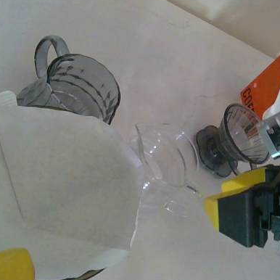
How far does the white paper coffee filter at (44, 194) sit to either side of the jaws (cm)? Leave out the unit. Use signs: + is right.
-8.8
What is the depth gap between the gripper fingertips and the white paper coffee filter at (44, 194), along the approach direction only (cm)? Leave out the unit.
9.9
